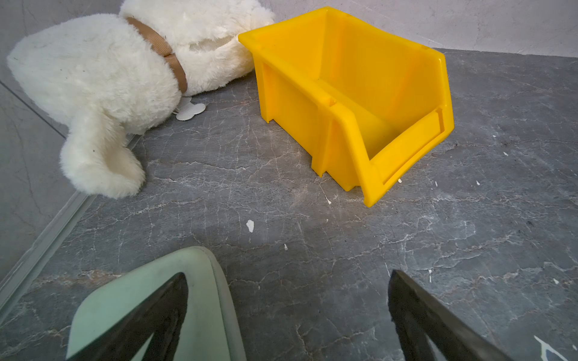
Find the distance between the spot at 57,47 and the camera.

0.160m

distance the spot at 59,51 and the spot at 411,227

0.313m

What's the depth of the spot at 411,60 in this frame?

0.182m

What's the camera depth reading for the spot at 319,265?

0.153m

At what distance from the camera does the spot at 157,31 appear?

0.194m

Using depth, how far is the spot at 319,265 from the spot at 125,181?

0.175m

Is the spot at 125,181 out past 0.092m from the camera? (yes/no)

yes

Checking: how far is the spot at 57,47 from the spot at 157,31?

0.075m

